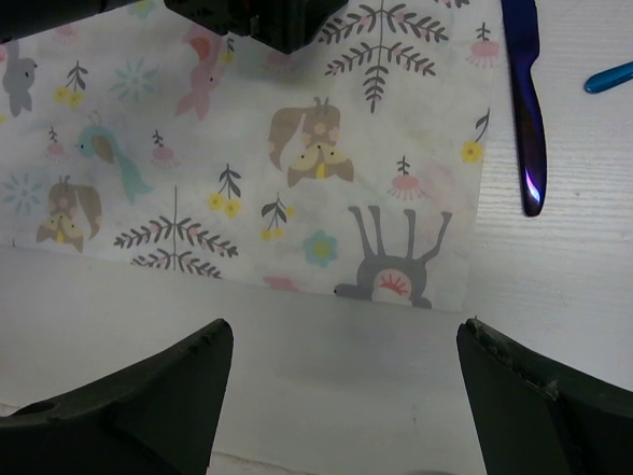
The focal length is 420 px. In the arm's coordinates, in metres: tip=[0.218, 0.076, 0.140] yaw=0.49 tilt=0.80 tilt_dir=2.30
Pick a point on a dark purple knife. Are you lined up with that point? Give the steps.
Dark purple knife: pixel (520, 18)
Going straight down, the gripper lands at: (399, 278)
Gap right in the image ≈ 0.077 m
Gap up in the image ≈ 0.165 m
Image right, in the arm's axes = (cos(yaw), sin(yaw)) = (cos(0.49), sin(0.49)) = (0.882, 0.471)
Image up, in the arm's axes = (-sin(yaw), cos(yaw)) = (-0.471, 0.882)
Move = gap right × image right + gap up × image up = 0.077 × (0.882, 0.471) + 0.165 × (-0.471, 0.882) = (-0.010, 0.182) m
Goal = tip + move = (0.218, 0.076) + (-0.010, 0.182) = (0.208, 0.258) m
Distance to move = √((-0.010)² + 0.182²) = 0.182 m
Lined up (within 0.02 m)? 0.182 ≥ 0.02, so no
